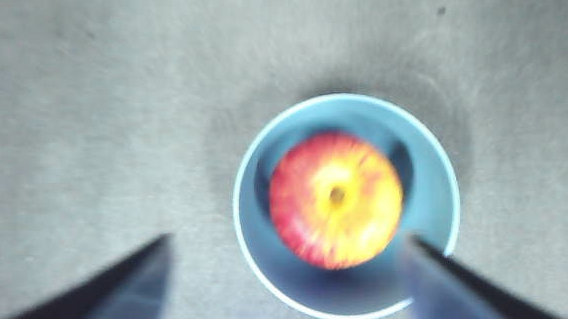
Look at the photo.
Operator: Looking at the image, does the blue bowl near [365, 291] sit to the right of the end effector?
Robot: yes
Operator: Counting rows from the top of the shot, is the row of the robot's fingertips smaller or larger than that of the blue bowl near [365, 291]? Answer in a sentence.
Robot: The row number is smaller for the robot's fingertips.
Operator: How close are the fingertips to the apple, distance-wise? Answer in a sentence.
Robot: The distance separating the apple from the fingertips is 10.4cm.
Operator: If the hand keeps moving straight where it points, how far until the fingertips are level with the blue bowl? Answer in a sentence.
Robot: The approach depth from the fingertips to the blue bowl is about 9.5cm.
